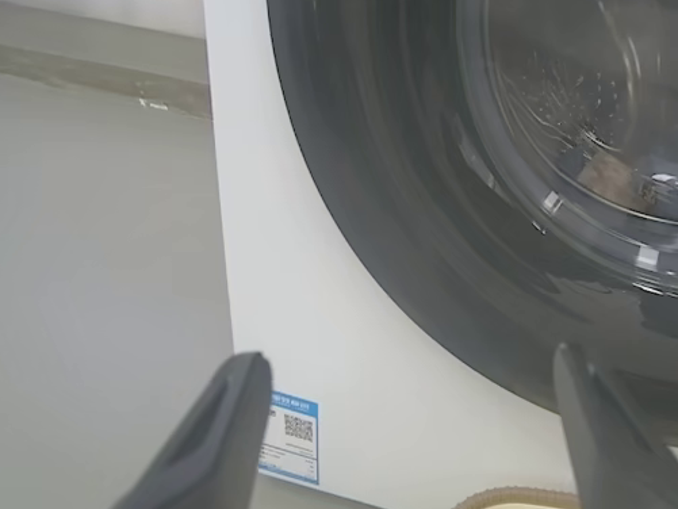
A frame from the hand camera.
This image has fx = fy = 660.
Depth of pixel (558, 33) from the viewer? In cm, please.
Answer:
Roughly 36.5 centimeters from the viewpoint.
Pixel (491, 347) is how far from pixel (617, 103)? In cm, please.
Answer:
approx 16.8 centimeters
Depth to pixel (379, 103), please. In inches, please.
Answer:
Roughly 14.9 inches from the viewpoint.
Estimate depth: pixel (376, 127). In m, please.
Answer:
Approximately 0.384 meters.
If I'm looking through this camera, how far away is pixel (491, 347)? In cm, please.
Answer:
41.5 centimeters or so.
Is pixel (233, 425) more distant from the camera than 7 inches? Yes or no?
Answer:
No.
